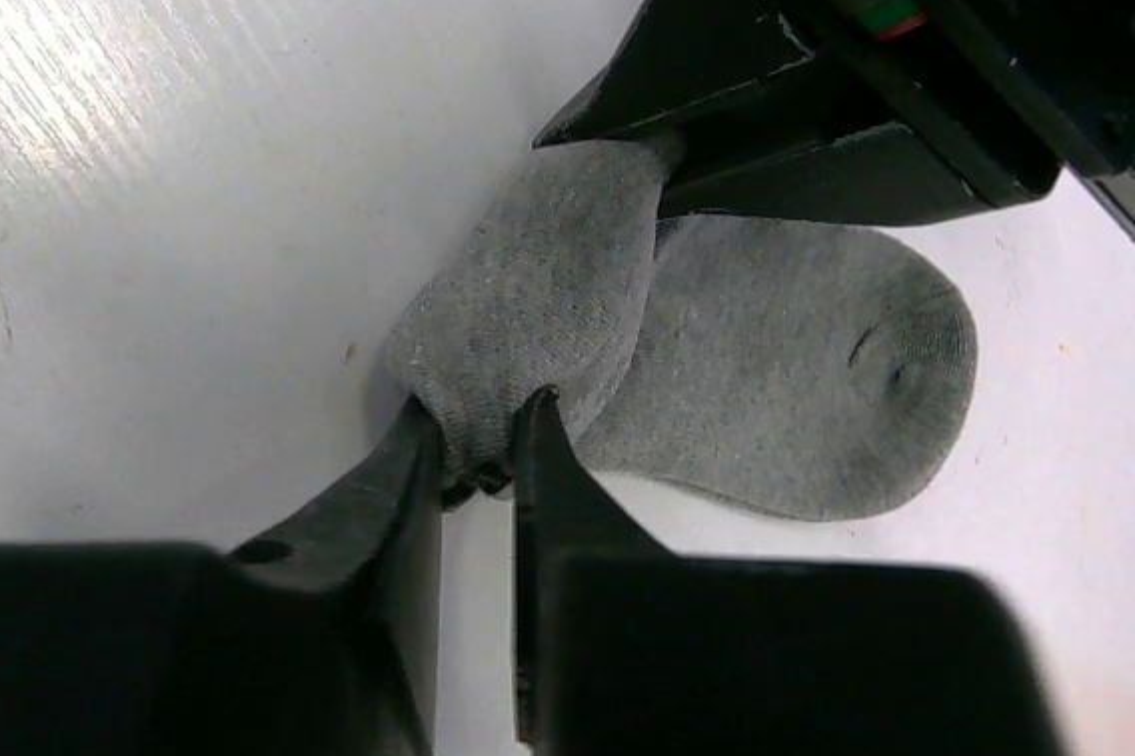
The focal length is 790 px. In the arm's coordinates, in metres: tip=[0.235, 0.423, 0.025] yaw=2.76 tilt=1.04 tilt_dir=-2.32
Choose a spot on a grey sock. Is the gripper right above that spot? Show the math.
Grey sock: at (800, 383)
Going straight down, the gripper lands at: (446, 403)
Offset right in the image: about 0.106 m
Offset up in the image: about 0.003 m
Image right, in the arm's axes = (cos(yaw), sin(yaw)) = (cos(2.76), sin(2.76)) = (-0.928, 0.372)
Image up, in the arm's axes = (-sin(yaw), cos(yaw)) = (-0.372, -0.928)
Move = offset right * image right + offset up * image up = 0.106 * (-0.928, 0.372) + 0.003 * (-0.372, -0.928) = (-0.099, 0.037) m
New position = tip + move = (0.235, 0.423) + (-0.099, 0.037) = (0.136, 0.460) m
Distance to move = sqrt((-0.099)^2 + 0.037^2) = 0.106 m
Lined up (within 0.02 m)? 0.106 >= 0.02, so no
